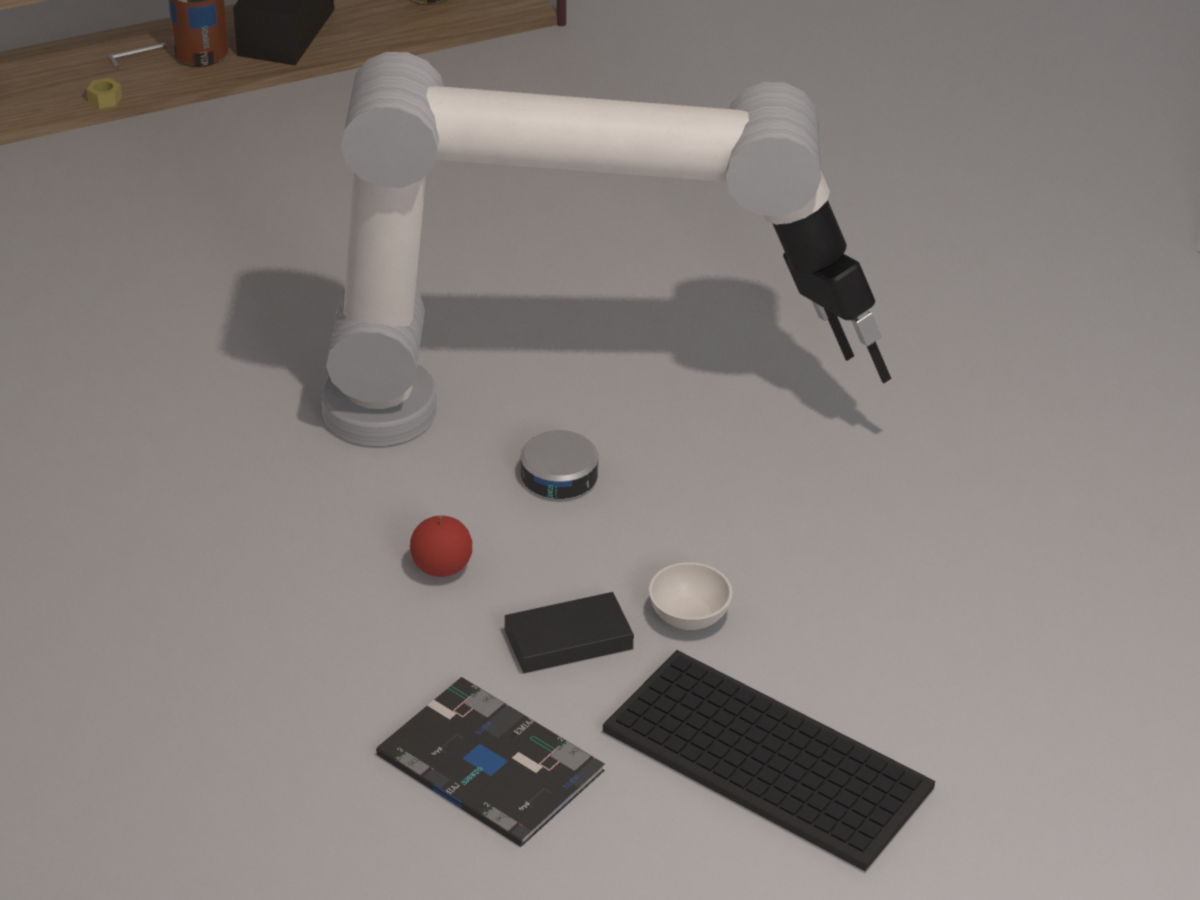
How far from the box at (568,632) is the spot at (110,137)?
Roughly 1.10 metres in a straight line.
How far from the can at (559,464) is the book at (491,760)?
Roughly 0.42 metres in a straight line.
How far from the spot at (561,435) is the spot at (558,760)?
Roughly 0.46 metres in a straight line.
How far from the bowl at (690,595) is the spot at (353,92)?
Roughly 0.63 metres in a straight line.
How far from the spot at (513,198) is the spot at (9,457)?
Roughly 0.75 metres in a straight line.
Where along the depth axis is the can at (559,464), counting from the camera?
Depth: 2.77 metres.
Tell me the distance between the camera and the bowl at (690,595).
Looks like 2.66 metres.
